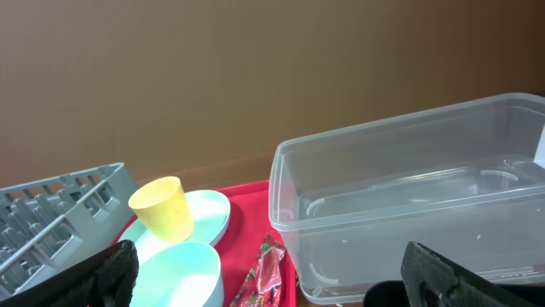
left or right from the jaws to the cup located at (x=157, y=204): Left.
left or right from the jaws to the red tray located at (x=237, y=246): Left.
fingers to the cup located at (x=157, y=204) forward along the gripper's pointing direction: 0.232m.
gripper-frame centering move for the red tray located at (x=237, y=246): Left: 0.046m; down: 0.203m.
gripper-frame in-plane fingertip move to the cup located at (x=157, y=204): Left: 0.150m; down: 0.143m.
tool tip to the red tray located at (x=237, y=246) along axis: 0.218m.
